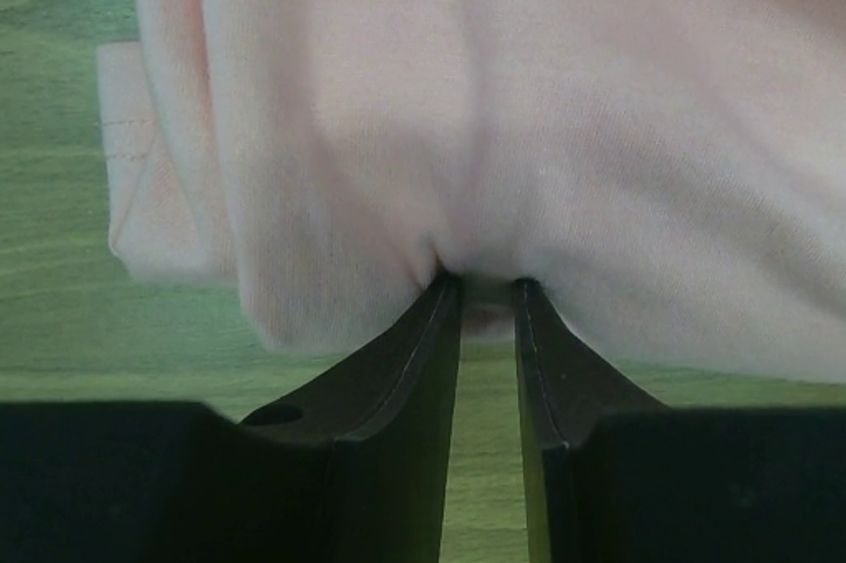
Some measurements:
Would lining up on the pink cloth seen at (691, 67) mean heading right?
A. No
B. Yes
B
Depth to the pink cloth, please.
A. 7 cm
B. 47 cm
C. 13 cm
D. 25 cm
C
